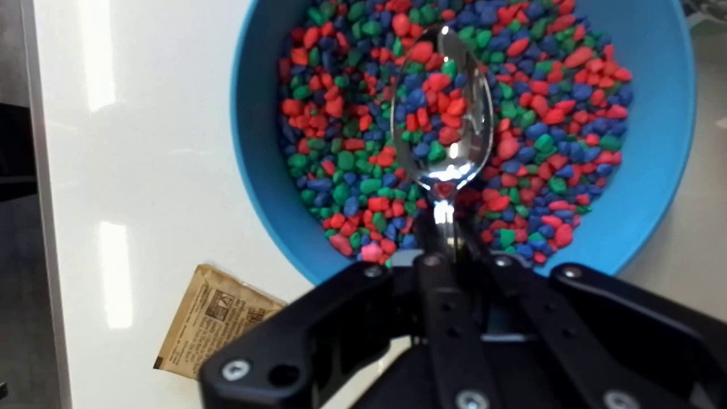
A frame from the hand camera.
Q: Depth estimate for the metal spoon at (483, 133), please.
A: 0.164 m
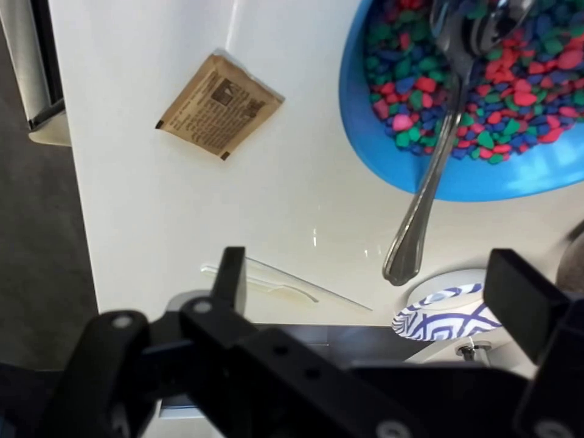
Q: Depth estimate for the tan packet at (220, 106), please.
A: 0.246 m
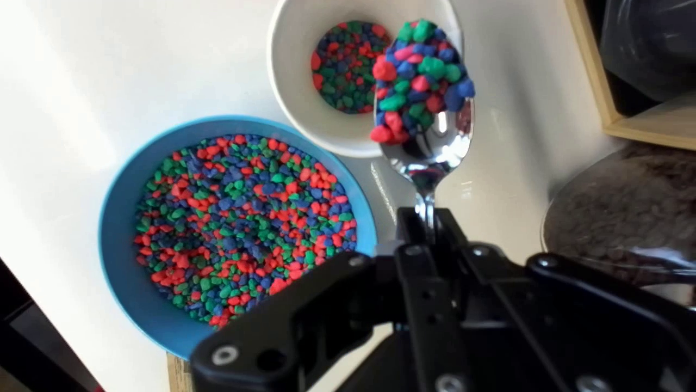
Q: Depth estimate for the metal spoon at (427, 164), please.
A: 0.167 m
